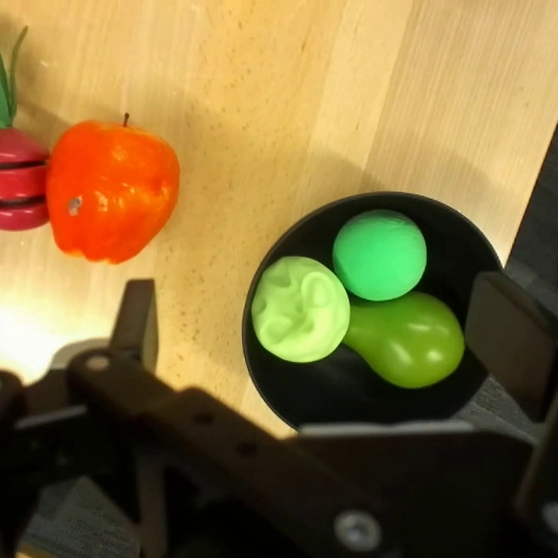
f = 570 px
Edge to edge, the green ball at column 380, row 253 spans 5.6cm.
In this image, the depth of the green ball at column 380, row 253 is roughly 33.5cm.
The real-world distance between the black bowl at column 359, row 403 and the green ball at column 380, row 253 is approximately 13.1cm.
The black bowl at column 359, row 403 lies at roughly 41.3cm from the camera.
